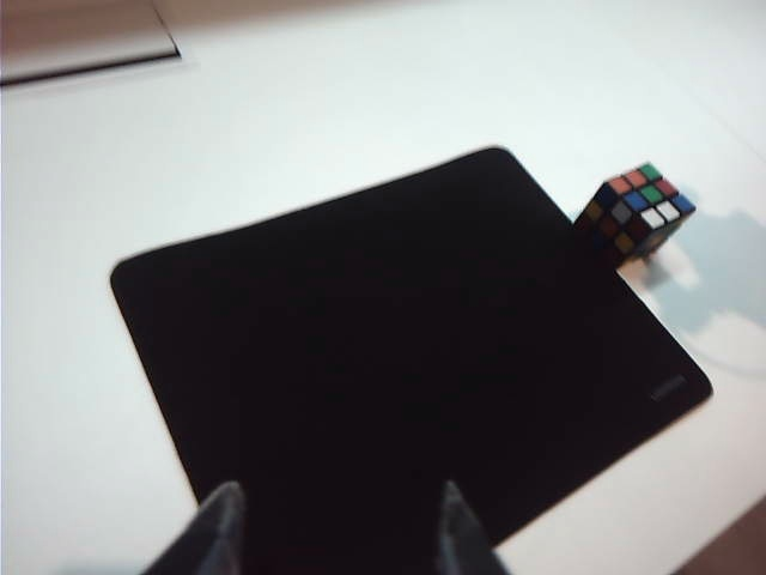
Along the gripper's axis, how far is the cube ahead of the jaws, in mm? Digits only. 347
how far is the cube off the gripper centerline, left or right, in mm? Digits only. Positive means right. 199
